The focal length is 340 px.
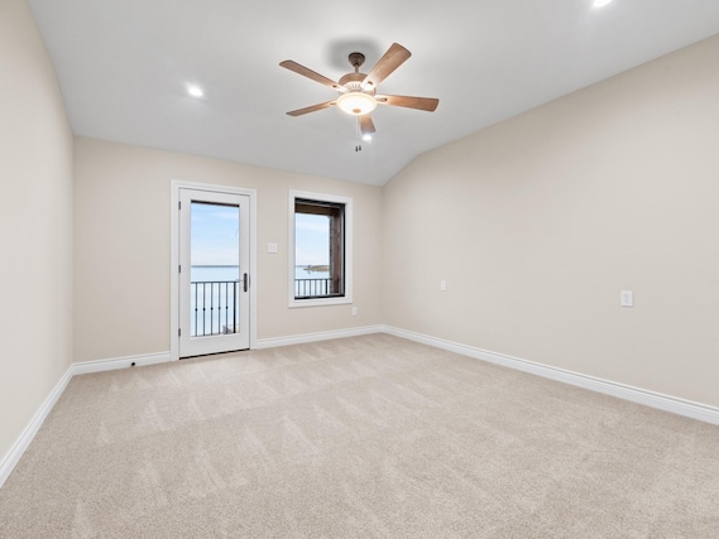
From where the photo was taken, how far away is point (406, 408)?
2743 millimetres

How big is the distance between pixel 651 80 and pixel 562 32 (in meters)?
0.94

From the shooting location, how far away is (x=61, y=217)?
3121 millimetres

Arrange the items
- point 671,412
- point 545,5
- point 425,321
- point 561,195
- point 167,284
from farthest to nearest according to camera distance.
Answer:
point 425,321, point 167,284, point 561,195, point 671,412, point 545,5

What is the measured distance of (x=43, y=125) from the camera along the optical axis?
2.55 meters

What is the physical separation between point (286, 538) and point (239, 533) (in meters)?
0.21

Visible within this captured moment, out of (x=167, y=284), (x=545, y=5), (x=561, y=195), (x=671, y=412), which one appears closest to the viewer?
(x=545, y=5)

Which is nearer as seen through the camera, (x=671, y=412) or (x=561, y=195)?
(x=671, y=412)

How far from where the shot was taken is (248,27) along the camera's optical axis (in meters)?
2.41

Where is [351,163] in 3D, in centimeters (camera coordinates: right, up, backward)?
(-10, 153, -494)

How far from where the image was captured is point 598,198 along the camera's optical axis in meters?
3.02

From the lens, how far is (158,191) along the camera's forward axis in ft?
13.3

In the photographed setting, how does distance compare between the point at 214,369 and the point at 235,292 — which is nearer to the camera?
the point at 214,369

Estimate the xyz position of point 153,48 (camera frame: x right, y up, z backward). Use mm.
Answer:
(-1554, 1675, -2641)

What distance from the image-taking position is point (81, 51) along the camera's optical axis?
266 cm

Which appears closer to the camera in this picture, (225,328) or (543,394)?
(543,394)

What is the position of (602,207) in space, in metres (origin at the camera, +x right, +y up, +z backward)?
(2.16, 0.55, -2.99)

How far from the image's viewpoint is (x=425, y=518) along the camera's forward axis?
1.55 metres

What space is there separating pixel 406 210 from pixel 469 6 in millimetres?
3156

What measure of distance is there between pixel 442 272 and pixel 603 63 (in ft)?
8.77

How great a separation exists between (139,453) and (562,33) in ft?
13.1

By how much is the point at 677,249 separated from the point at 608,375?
3.89 ft

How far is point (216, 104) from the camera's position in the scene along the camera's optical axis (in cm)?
345
